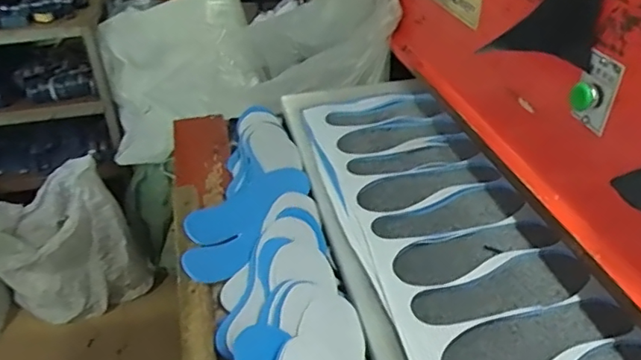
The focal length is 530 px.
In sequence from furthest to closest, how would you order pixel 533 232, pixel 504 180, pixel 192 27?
pixel 192 27 > pixel 504 180 > pixel 533 232

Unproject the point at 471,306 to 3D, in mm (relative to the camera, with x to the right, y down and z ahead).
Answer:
(198, 166, 700)

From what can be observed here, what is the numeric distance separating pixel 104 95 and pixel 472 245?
131.5 centimetres

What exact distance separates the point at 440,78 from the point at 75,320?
4.829ft

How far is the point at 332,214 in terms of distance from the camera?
0.86m

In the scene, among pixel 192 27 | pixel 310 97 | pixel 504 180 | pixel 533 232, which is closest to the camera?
pixel 533 232

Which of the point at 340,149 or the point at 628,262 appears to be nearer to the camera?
the point at 628,262

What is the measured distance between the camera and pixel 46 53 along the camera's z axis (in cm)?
152.7

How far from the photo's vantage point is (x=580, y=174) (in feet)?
2.60

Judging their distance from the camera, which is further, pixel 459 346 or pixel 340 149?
pixel 340 149

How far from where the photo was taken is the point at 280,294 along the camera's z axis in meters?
0.70

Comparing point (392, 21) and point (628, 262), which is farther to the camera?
point (392, 21)

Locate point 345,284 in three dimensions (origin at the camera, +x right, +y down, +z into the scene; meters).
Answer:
(0.036, 0.148, 0.752)

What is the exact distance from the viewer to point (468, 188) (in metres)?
0.90

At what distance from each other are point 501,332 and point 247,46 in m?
1.03

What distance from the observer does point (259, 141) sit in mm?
1006

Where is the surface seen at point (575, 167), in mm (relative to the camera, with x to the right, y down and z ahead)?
(380, -19, 801)

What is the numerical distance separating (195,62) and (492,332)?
3.914 feet

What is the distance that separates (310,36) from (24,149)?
99.0 centimetres

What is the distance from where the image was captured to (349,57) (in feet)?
4.02

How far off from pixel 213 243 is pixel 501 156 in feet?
1.62

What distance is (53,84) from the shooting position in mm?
1555

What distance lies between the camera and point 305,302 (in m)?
0.69
